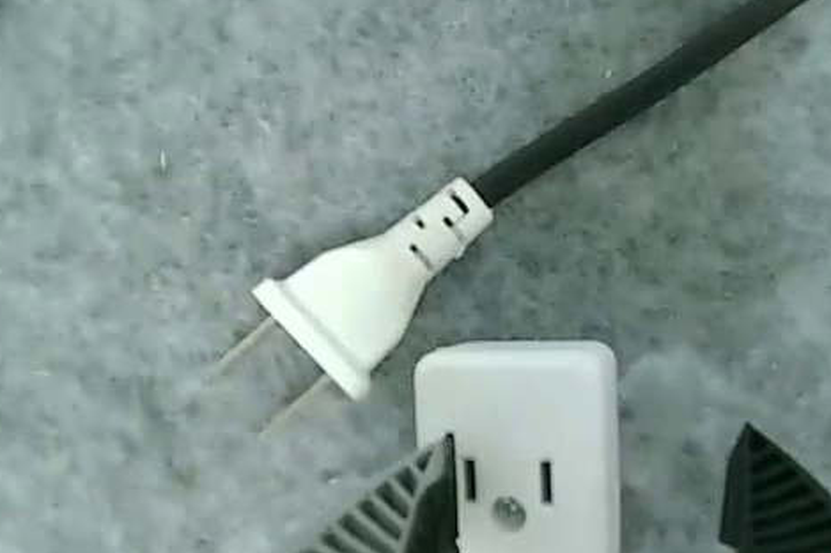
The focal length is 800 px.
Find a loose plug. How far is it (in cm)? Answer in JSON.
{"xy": [357, 291], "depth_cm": 12.4}
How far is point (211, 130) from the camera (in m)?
0.131
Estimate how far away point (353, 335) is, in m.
0.123
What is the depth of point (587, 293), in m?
0.139
